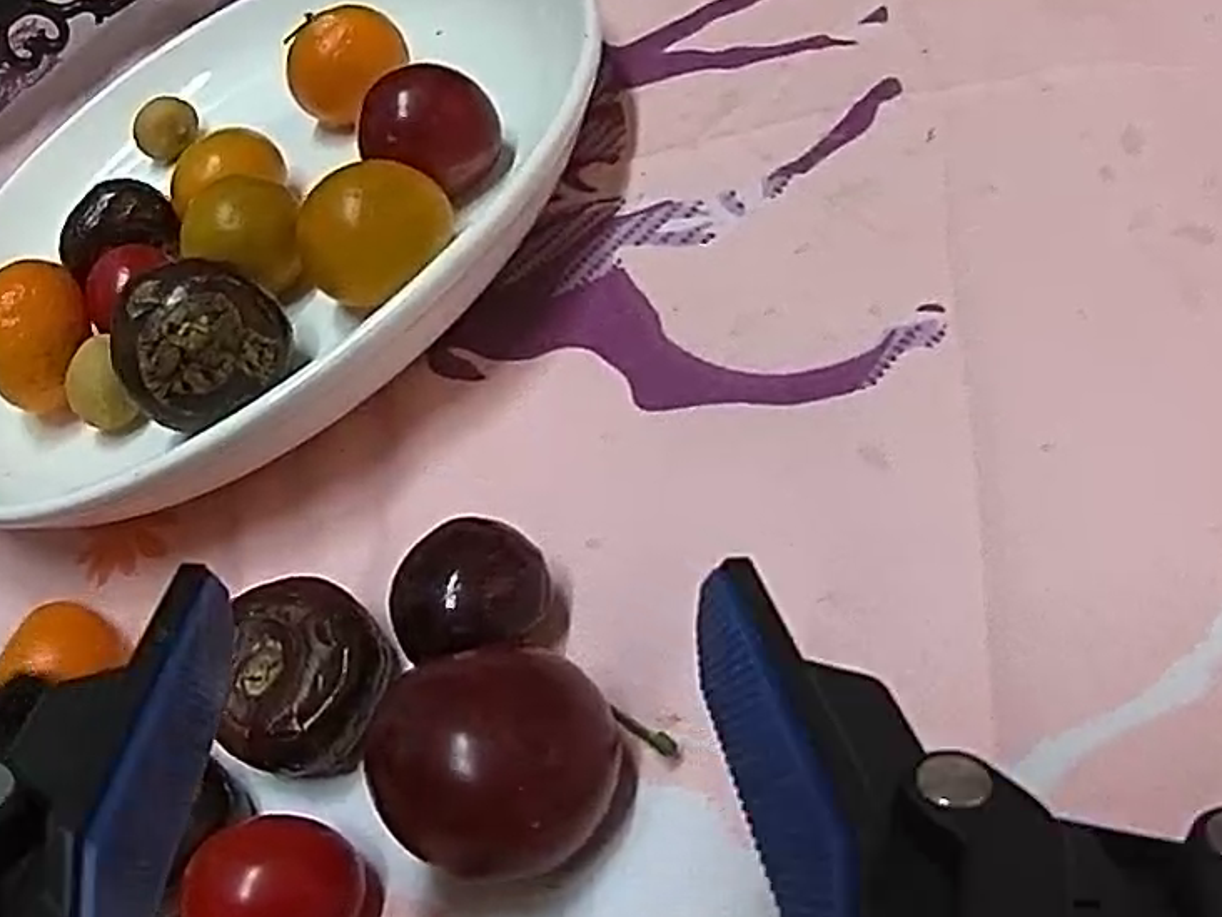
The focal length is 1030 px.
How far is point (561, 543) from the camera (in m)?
0.20
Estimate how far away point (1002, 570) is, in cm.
15.3
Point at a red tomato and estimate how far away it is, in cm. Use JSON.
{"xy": [277, 887], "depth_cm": 14.9}
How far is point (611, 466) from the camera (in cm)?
20.8
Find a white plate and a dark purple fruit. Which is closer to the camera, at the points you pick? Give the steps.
White plate: at (499, 5), depth ~ 32.6 cm
Dark purple fruit: at (471, 587), depth ~ 17.6 cm
Depths: 17.6 < 32.6
Closer to the camera: dark purple fruit
